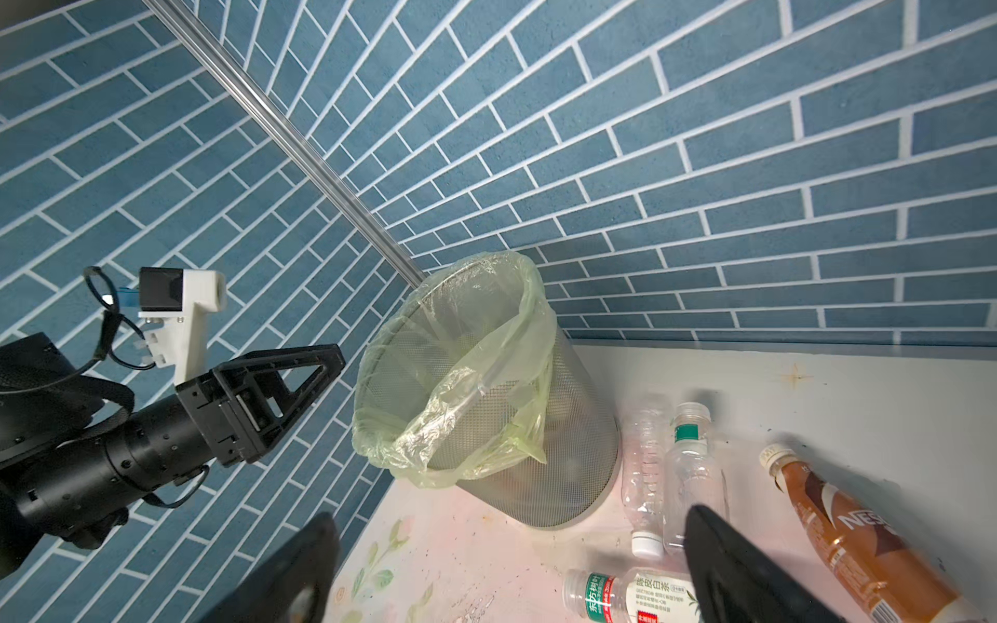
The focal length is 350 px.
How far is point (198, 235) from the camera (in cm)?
58.5
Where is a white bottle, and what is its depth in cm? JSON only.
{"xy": [694, 474], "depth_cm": 39.7}
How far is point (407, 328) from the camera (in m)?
0.518
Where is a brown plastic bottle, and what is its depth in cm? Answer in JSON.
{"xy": [894, 587], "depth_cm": 25.3}
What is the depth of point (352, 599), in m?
0.619
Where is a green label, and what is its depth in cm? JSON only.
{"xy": [600, 582], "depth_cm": 37.4}
